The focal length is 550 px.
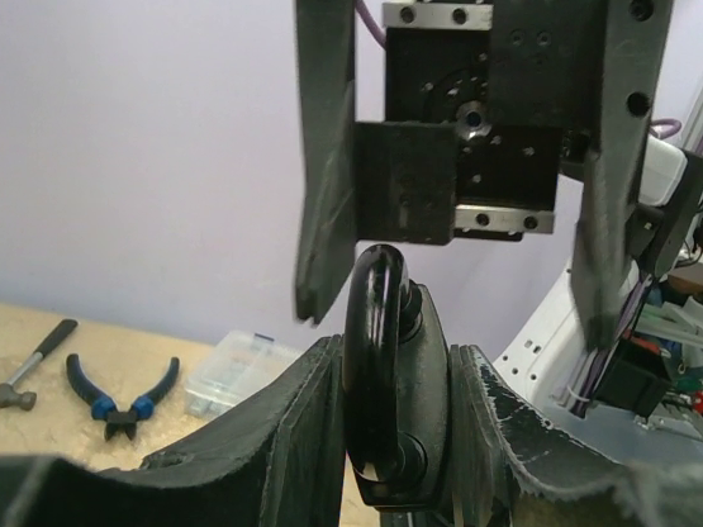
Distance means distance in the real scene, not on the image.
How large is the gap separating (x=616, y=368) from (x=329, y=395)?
848 mm

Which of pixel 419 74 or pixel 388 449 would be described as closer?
pixel 388 449

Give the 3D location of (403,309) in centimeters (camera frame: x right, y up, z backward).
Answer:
(1.3, -1.1, -13.3)

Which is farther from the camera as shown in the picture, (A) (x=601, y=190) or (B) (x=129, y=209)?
(B) (x=129, y=209)

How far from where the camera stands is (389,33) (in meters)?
0.218

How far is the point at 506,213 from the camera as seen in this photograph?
0.722ft

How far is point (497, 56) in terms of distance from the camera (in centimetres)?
19.5

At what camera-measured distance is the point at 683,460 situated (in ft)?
2.532

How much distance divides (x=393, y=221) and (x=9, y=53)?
0.655 m

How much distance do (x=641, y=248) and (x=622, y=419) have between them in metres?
0.482

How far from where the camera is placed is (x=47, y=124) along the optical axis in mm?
715

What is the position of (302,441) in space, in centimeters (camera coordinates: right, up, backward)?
(-0.7, -2.6, -8.2)

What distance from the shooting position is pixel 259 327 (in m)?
0.814

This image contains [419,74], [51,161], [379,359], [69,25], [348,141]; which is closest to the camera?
[379,359]

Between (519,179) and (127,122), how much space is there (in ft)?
2.008

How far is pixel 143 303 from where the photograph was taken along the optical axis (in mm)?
803

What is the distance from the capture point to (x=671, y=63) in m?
0.659

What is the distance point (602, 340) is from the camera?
0.464 ft

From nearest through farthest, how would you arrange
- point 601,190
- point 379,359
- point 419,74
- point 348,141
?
1. point 379,359
2. point 601,190
3. point 348,141
4. point 419,74

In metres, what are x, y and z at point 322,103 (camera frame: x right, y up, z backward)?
(-0.009, 0.055, -0.191)

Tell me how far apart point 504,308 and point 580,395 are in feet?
0.625

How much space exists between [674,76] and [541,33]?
0.617 meters

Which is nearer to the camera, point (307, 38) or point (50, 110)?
point (307, 38)
